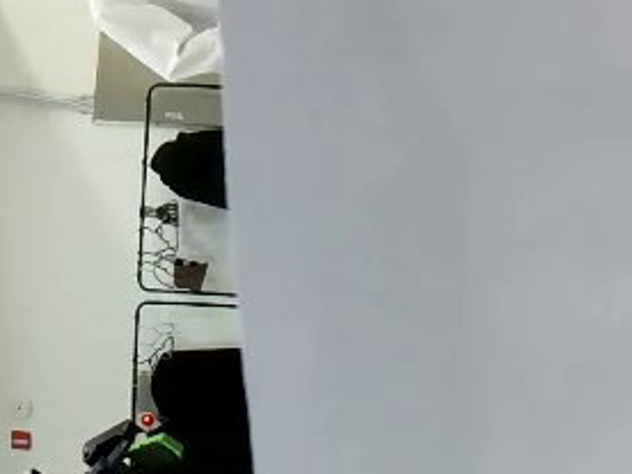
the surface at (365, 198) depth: 13.4 cm
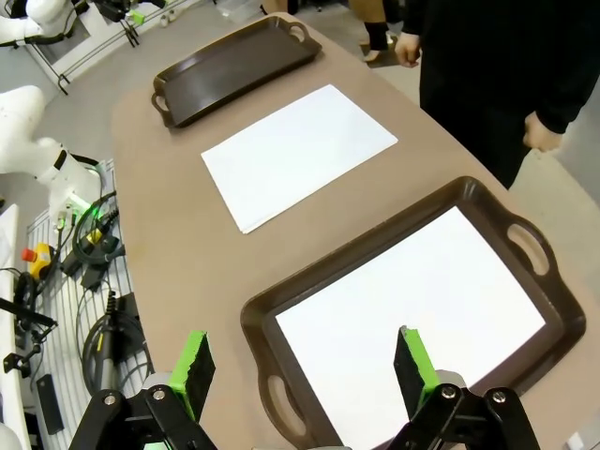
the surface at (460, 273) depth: 40.8 cm
